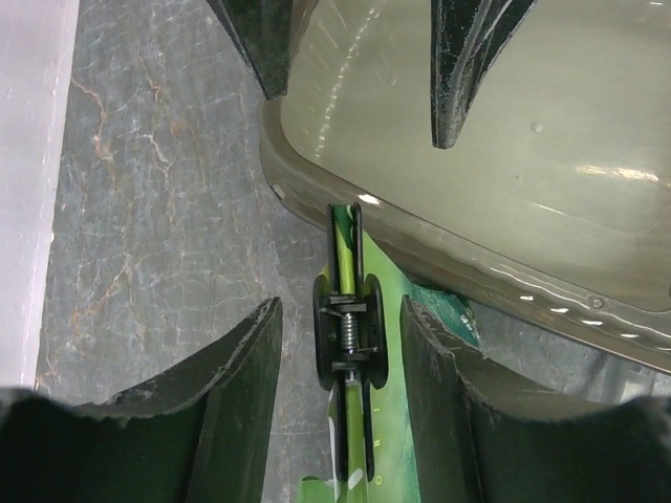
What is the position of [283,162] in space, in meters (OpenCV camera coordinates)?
(-0.031, -0.052, 0.269)

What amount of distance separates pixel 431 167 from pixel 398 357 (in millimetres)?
200

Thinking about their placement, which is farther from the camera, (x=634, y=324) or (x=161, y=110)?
(x=161, y=110)

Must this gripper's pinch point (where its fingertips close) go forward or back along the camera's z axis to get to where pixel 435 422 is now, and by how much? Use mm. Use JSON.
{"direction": "back", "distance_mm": 60}

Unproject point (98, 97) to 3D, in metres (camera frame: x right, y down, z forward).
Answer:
(-0.239, -0.155, 0.460)

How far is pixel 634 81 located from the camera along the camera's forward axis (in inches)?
12.27

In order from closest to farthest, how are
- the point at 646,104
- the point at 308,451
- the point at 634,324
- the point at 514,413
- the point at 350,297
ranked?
the point at 514,413 < the point at 350,297 < the point at 634,324 < the point at 646,104 < the point at 308,451

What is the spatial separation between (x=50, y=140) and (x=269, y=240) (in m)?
0.271

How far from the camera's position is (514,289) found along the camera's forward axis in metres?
0.249

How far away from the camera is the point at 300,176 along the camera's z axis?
0.897 ft

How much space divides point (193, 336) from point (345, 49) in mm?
280

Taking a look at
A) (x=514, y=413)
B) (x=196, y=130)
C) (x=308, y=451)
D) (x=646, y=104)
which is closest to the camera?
(x=514, y=413)

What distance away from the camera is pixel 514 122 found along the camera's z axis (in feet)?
1.096

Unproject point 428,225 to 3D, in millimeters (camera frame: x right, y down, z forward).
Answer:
(53, -15, 257)

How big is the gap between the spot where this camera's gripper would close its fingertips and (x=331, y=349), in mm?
15

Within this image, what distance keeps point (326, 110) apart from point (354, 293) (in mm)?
253

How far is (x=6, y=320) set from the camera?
0.439m

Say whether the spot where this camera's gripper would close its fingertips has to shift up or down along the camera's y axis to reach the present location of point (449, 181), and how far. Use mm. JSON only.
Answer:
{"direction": "up", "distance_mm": 72}

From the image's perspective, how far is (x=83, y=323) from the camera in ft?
1.452

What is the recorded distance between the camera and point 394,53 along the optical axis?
1.201 feet

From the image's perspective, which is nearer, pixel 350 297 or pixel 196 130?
pixel 350 297

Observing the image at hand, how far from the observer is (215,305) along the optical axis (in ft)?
1.313

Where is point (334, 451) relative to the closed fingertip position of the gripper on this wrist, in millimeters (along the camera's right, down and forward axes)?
(-2, 52, 12)

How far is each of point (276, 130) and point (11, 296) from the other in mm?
348

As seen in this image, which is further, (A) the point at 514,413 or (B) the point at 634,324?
(B) the point at 634,324

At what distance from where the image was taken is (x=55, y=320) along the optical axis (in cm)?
45.3

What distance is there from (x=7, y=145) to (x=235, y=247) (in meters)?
0.246
